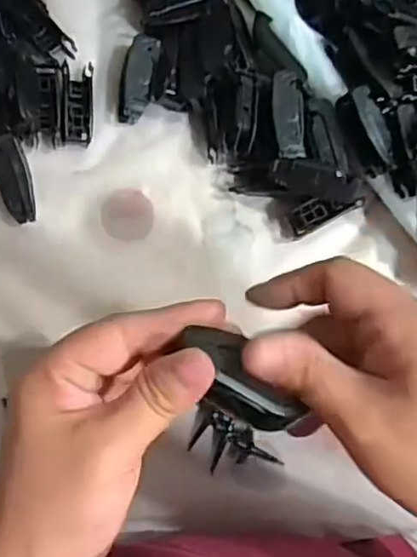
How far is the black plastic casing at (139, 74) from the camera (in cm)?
35.6
